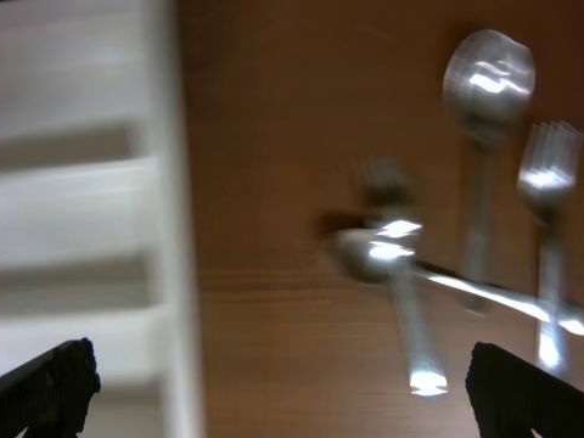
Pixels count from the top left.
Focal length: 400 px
Prompt: If you want to line up with the large spoon @ x=484, y=84, is it a left or a right move? Tell me briefly.
Response: Right.

Prompt: Figure out the distance from the fingertips to the fork @ x=546, y=183. Tell me briefly.
Response: Estimated at 27.4 cm.

Prompt: How far must I push the gripper forward so the fingertips line up with the large spoon @ x=484, y=84? Tell me briefly.
Response: Approximately 22.6 cm.

